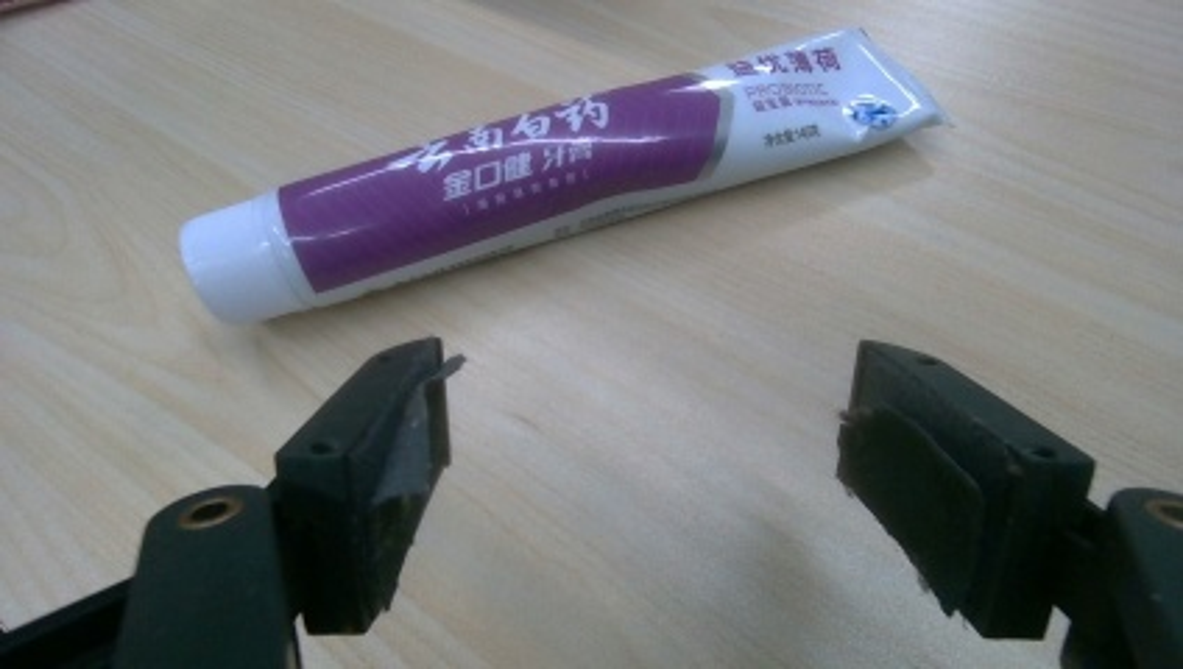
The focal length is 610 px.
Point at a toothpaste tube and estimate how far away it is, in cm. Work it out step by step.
Position in the image: (556, 171)
Opposite edges: (191, 277), (904, 70)
Apparent span = sqrt((904 - 191)^2 + (277 - 70)^2) = 742 px
Real span: about 19.0 cm
Distance from the camera = focal length * real span / apparent span = 610 * 19.0 / 742 = 15.6 cm
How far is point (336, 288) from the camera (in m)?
0.14
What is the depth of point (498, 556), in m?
0.13
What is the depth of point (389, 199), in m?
0.14
